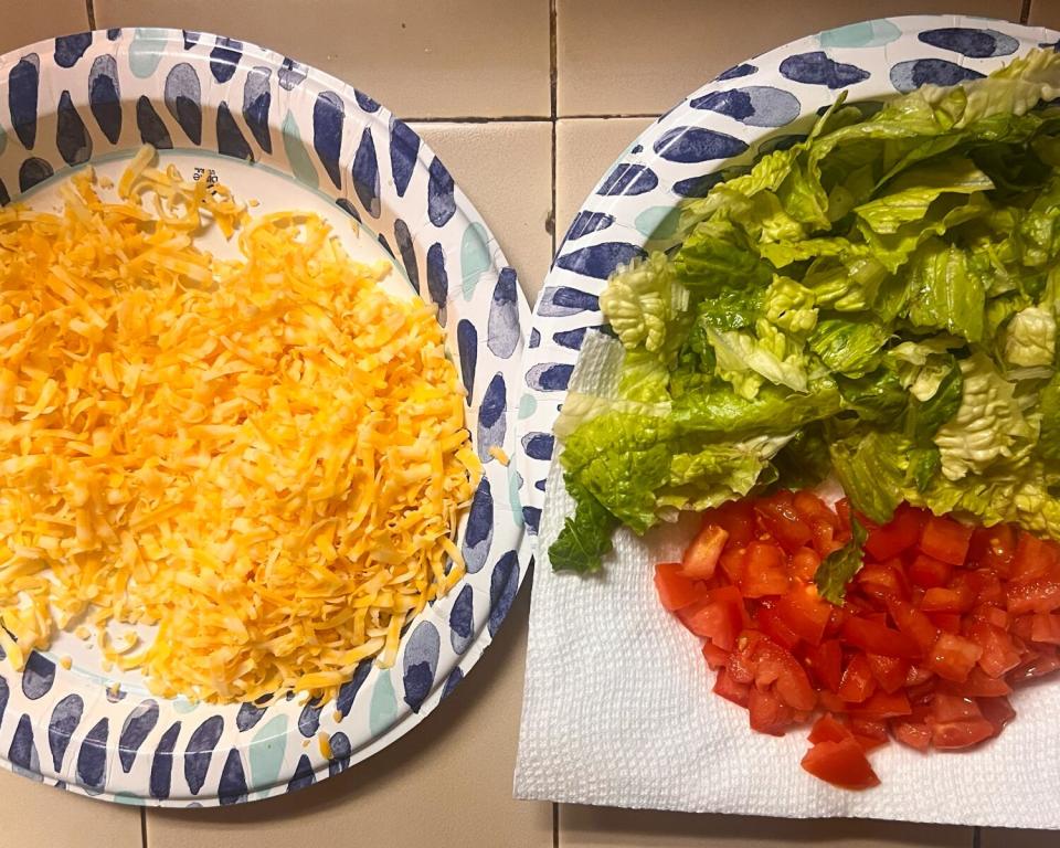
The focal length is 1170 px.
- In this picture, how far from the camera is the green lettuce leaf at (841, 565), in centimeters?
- 34.9 cm.
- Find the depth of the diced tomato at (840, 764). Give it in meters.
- 0.354 m.
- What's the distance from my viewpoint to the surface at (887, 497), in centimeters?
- 34.4 cm.
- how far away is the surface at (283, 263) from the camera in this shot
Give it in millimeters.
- 363 mm.
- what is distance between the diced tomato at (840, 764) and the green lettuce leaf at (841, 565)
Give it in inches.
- 2.4 in.
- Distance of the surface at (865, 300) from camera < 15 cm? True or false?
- False.
